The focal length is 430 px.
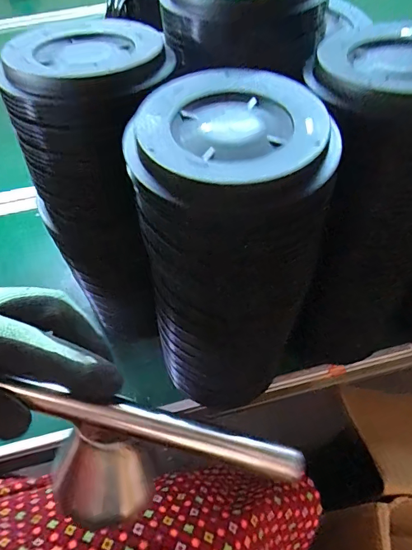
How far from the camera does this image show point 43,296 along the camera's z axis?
233 millimetres

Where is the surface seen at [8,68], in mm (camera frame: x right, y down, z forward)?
(-123, -129, 266)

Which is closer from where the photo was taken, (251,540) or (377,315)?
(251,540)

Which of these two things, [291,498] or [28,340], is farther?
[291,498]

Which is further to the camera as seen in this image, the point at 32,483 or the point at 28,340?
the point at 32,483

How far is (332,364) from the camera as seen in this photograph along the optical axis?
463 millimetres

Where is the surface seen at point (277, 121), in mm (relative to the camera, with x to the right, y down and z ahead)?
(41, -88, 245)

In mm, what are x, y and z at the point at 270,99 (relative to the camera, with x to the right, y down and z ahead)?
(39, -105, 258)

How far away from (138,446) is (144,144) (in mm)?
161

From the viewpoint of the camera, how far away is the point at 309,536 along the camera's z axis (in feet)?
1.242

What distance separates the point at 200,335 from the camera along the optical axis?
0.400m

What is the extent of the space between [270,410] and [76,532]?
1.561 ft

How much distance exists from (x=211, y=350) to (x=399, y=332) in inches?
7.67

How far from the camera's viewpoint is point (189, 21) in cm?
30.4

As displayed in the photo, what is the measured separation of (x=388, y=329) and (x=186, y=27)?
331mm

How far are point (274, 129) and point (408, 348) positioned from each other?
0.332 metres

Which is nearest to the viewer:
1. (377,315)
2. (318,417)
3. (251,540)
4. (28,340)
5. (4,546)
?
(28,340)

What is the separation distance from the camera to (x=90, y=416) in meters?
0.226

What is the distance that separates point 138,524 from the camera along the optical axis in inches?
11.85

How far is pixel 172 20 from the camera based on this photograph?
306 millimetres

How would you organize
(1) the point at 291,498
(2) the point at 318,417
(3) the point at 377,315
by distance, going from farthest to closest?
(2) the point at 318,417, (3) the point at 377,315, (1) the point at 291,498

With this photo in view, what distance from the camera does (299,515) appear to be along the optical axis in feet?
1.189
